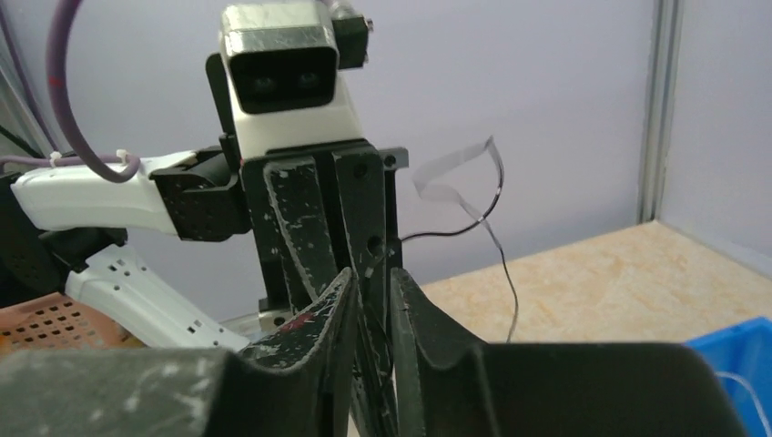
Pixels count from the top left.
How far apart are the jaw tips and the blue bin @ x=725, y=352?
120 mm in a straight line.
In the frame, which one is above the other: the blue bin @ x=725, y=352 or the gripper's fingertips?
The gripper's fingertips appear above the blue bin @ x=725, y=352 in the frame.
